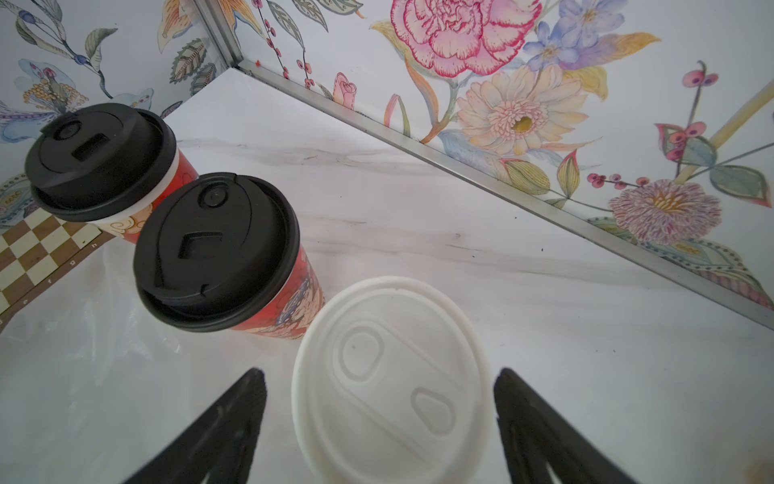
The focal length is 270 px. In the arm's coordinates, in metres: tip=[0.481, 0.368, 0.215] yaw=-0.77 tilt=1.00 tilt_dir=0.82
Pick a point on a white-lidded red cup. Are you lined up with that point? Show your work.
White-lidded red cup: at (394, 377)
Going straight down, the gripper lands at: (380, 388)
Gap right in the image ≈ 0.006 m
Gap up in the image ≈ 0.004 m
Image right, in the arm's axes = (cos(yaw), sin(yaw)) = (cos(-0.77), sin(-0.77)) = (0.718, -0.696)
Image up, in the arm's axes = (-sin(yaw), cos(yaw)) = (0.696, 0.718)
Move = gap right × image right + gap up × image up = 0.006 × (0.718, -0.696) + 0.004 × (0.696, 0.718) = (0.007, -0.001) m
Target = tip + move = (0.481, 0.368) + (0.007, -0.001) = (0.488, 0.367) m
Length of the move = √(0.007² + (-0.001)²) = 0.007 m
Lined up (within 0.02 m)? 0.007 < 0.02, so yes
